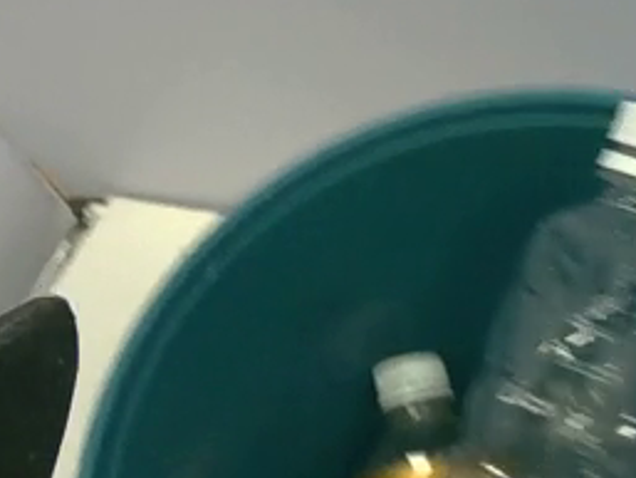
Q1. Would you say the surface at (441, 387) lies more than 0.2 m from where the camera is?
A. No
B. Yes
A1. B

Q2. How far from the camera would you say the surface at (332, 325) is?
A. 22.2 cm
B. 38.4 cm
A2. B

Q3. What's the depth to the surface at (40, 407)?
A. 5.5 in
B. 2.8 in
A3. A

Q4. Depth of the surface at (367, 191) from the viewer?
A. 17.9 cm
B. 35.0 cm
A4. B

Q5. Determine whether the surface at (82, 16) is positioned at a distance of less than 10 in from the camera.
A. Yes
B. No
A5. B

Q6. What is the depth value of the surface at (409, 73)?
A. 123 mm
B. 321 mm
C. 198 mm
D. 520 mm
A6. D

